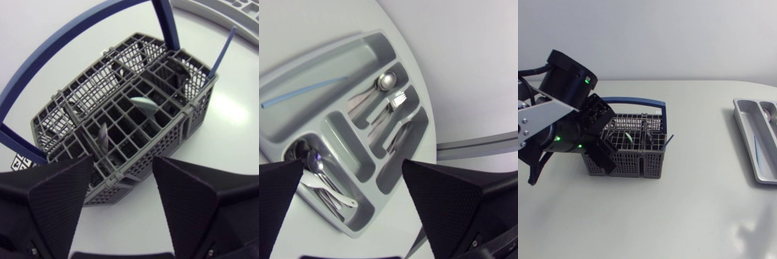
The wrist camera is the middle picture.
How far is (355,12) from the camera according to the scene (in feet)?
1.21

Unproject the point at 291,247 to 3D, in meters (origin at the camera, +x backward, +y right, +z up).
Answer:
(-0.167, -0.132, -0.185)

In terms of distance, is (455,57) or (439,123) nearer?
(455,57)

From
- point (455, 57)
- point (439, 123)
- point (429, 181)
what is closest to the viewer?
point (429, 181)

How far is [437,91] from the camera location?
73.0cm

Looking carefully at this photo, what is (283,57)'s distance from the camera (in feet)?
0.66

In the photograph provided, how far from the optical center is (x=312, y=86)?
9.45 inches

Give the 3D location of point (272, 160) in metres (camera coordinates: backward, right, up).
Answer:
(-0.152, -0.130, -0.038)

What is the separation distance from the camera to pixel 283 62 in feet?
0.67

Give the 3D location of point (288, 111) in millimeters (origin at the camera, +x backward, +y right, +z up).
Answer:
(-204, -143, 26)

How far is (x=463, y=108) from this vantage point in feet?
2.40

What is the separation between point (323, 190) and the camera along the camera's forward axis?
8.60 inches

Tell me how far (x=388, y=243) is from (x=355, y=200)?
0.19 m

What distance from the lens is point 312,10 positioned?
256 millimetres

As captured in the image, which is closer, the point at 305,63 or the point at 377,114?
the point at 305,63

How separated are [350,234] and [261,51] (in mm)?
328

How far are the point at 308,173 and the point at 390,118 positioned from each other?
241 millimetres

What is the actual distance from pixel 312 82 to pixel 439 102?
649 mm

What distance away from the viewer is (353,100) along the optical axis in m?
0.30

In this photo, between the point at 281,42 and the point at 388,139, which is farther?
the point at 388,139

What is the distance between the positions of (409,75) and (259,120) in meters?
0.35

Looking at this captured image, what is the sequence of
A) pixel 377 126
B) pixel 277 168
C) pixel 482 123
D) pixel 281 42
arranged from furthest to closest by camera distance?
pixel 482 123, pixel 377 126, pixel 281 42, pixel 277 168

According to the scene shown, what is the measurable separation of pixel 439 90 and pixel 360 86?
0.55 meters
